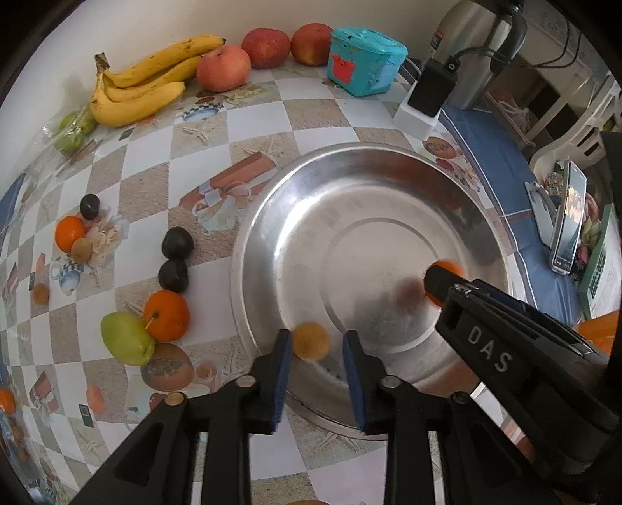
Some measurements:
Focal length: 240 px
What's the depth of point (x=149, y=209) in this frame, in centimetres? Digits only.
18.3
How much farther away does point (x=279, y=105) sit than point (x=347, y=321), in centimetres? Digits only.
5.0
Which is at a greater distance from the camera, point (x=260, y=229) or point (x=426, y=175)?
point (x=426, y=175)
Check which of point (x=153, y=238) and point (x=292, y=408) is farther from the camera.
point (x=153, y=238)
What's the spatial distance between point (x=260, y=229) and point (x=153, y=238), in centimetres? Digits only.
10.8
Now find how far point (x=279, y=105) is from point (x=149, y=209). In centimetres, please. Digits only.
18.6
